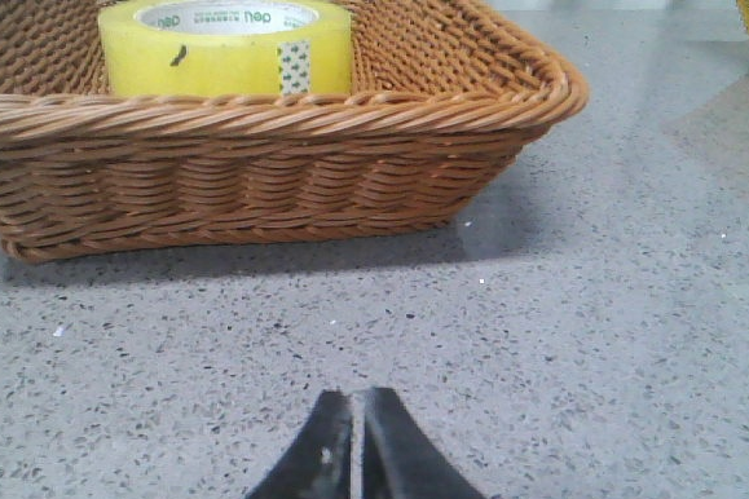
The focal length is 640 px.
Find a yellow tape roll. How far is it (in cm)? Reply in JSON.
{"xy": [203, 48], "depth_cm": 23.9}
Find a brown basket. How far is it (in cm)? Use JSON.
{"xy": [76, 171], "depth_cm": 19.3}
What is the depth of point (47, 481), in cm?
15.6
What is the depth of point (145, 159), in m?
0.19
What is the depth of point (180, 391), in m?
0.18
